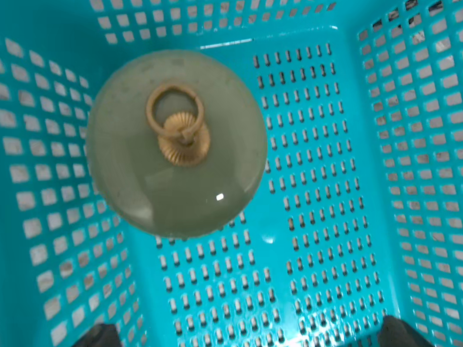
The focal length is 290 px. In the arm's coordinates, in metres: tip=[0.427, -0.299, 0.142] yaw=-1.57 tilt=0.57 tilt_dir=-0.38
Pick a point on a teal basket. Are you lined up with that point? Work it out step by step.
Teal basket: pixel (356, 2)
Where the gripper would land: (213, 253)
Gap right in the image: about 0.097 m
Gap up in the image: about 0.167 m
Image right, in the arm's axes = (cos(yaw), sin(yaw)) = (cos(-1.57), sin(-1.57)) = (0.001, -1.000)
Image up, in the arm's axes = (-sin(yaw), cos(yaw)) = (1.000, 0.001)
Move = gap right * image right + gap up * image up = 0.097 * (0.001, -1.000) + 0.167 * (1.000, 0.001) = (0.167, -0.097) m
New position = tip + move = (0.427, -0.299) + (0.167, -0.097) = (0.594, -0.396) m
Length of the move = sqrt(0.167^2 + (-0.097)^2) = 0.193 m
Lined up (within 0.02 m)? 0.193 >= 0.02, so no
